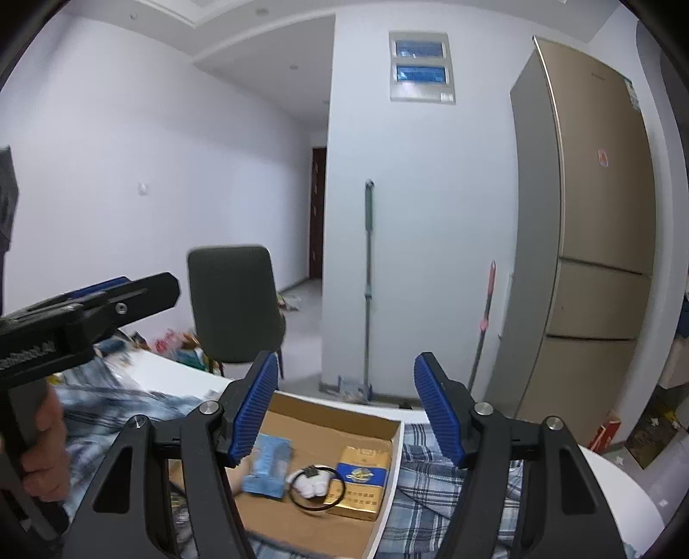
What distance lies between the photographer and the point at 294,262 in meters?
3.893

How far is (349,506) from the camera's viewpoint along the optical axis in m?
0.186

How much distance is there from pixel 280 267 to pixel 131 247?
2.230 m

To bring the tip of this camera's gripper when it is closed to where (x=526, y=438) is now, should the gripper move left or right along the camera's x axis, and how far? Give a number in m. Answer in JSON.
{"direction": "right", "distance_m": 0.059}

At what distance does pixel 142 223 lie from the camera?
4.631ft

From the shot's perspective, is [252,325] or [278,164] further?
[278,164]

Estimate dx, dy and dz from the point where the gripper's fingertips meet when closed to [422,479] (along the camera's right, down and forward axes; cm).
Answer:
(8.6, 17.5, 9.5)

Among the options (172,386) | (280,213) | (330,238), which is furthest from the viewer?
(280,213)

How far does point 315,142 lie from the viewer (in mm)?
3796

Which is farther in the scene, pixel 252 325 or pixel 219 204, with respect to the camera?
pixel 219 204

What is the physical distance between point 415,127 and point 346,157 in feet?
1.248

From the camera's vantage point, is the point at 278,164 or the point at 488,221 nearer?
the point at 488,221

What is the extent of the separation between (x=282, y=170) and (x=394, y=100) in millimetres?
2413

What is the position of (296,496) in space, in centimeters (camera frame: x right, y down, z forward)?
(-4.9, 22.0, 21.2)

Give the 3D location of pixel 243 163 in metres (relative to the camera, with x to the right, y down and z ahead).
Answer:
(-1.036, -1.285, 2.386)

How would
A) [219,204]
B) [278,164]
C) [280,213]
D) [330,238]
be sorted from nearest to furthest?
[330,238]
[219,204]
[278,164]
[280,213]

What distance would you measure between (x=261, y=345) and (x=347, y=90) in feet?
4.467

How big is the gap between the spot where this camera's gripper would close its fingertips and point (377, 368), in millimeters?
1364

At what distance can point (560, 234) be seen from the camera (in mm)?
602

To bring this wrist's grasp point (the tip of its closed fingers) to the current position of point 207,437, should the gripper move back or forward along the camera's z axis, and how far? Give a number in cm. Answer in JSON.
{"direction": "back", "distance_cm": 6.8}

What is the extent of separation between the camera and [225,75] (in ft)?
5.540

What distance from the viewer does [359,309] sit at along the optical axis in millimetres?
1368

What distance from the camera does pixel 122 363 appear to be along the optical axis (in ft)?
1.301

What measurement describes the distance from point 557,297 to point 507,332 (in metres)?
0.498

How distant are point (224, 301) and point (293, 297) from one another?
2.463 metres

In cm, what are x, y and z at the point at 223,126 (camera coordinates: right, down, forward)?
(-112.3, -151.6, 196.6)

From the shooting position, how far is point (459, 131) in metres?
1.019
